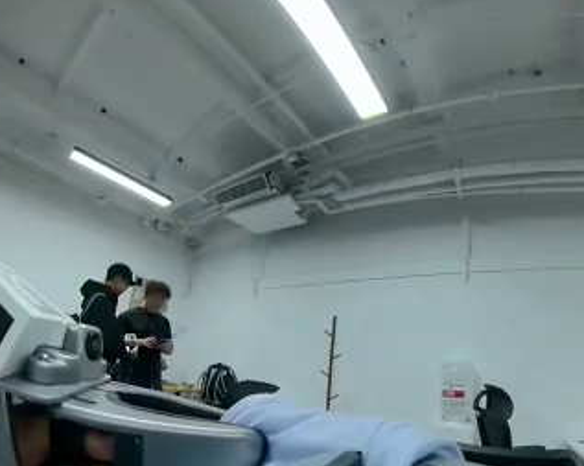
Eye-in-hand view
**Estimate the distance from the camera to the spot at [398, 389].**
Roughly 1.94 m

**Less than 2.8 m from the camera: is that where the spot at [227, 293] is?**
No

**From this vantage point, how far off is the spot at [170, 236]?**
Roughly 4.68 m

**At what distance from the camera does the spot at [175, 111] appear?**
Roughly 2.96 m

